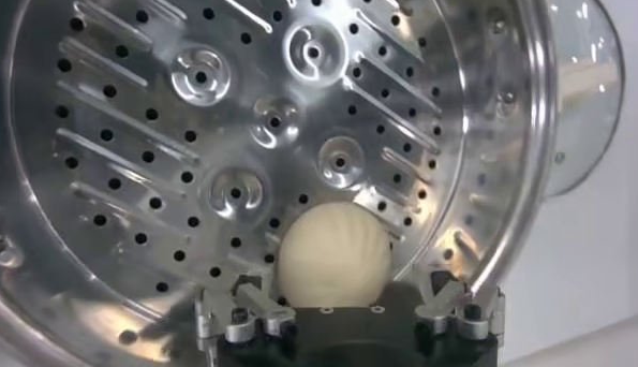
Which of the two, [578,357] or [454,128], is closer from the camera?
[454,128]

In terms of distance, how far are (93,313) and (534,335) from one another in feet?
1.787

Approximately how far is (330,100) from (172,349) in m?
0.183

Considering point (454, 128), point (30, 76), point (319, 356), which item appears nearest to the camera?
point (319, 356)

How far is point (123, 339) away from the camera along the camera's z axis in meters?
0.190

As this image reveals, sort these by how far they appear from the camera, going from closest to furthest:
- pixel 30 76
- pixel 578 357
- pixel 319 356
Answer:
pixel 319 356 < pixel 30 76 < pixel 578 357

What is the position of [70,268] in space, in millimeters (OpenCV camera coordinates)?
(-138, 47, 197)

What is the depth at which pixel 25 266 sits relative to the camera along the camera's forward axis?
166 mm

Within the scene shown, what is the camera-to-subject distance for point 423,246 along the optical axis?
257mm

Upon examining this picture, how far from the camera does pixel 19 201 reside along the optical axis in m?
0.185

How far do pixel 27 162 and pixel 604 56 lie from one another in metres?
0.632

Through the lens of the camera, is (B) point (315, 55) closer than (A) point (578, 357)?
Yes

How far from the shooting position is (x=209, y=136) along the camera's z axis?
0.217 meters

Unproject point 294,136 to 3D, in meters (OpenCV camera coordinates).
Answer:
(-0.016, -0.030, 0.229)

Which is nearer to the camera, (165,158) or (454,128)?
(165,158)

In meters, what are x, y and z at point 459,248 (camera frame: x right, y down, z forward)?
(0.099, 0.046, 0.246)

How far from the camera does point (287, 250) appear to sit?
0.783ft

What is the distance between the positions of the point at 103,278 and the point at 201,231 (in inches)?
2.41

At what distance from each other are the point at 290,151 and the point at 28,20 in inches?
5.94

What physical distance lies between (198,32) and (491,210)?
210 mm

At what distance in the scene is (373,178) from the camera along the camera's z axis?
24.4 centimetres

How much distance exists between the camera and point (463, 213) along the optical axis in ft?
0.814

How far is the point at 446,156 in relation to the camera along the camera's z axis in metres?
0.257
